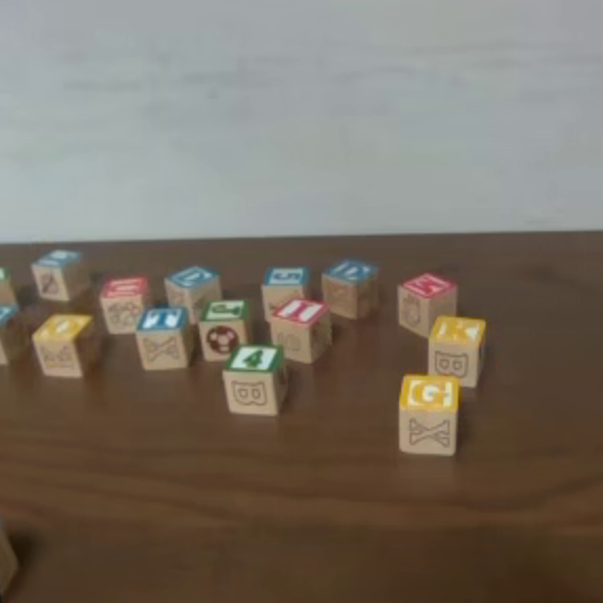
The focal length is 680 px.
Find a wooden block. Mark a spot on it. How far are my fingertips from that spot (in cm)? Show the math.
Where the fingertips would meet: at (324, 590), depth ≈ 9.5 cm
Wooden block: at (427, 404), depth ≈ 35.0 cm
Forward = object depth - fingertip depth = 35.0 - 9.5 = 25.5 cm
Right of the fingertips ≈ 5.2 cm
Down from the fingertips ≈ -0.2 cm
Total distance = √(forward² + right² + down²) = √(25.5² + 5.2² + (-0.2)²) = 26.0 cm
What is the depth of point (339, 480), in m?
0.350
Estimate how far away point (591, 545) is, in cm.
30.3
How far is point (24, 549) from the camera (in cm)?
32.3
